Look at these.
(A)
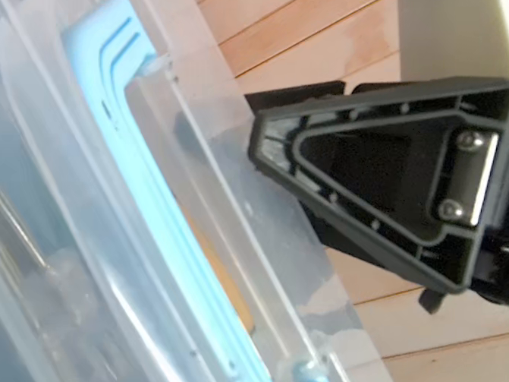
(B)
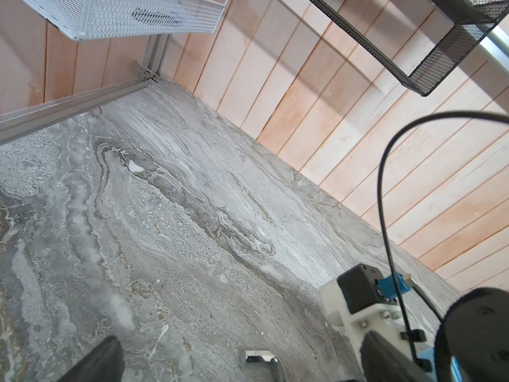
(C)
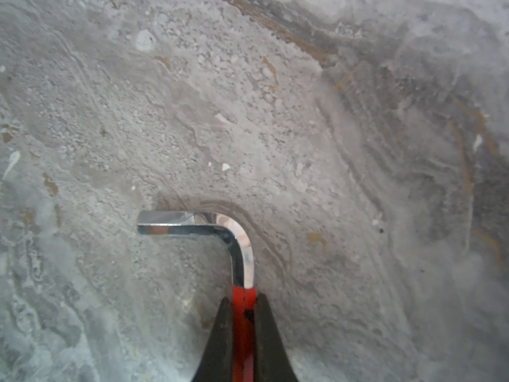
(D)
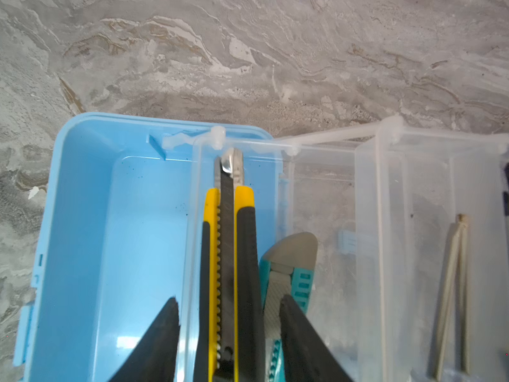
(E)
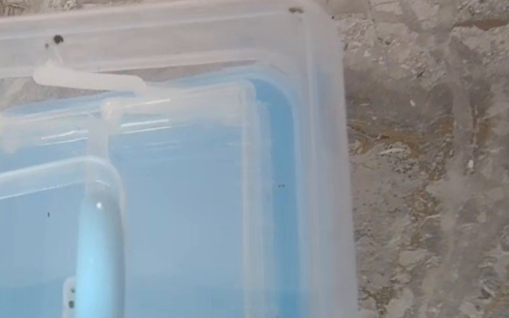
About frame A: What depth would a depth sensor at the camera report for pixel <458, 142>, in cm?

around 20.2 centimetres

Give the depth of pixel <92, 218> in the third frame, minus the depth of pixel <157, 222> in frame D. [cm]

-9.7 centimetres

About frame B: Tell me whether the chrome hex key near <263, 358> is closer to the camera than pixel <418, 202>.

yes

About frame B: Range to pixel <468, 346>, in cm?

around 10.7 centimetres

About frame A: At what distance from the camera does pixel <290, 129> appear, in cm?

around 18.4 centimetres

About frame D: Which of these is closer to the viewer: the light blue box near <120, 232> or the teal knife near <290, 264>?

the teal knife

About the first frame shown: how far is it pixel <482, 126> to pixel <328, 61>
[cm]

around 58.8 centimetres

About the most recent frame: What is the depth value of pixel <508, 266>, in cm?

around 24.7 centimetres

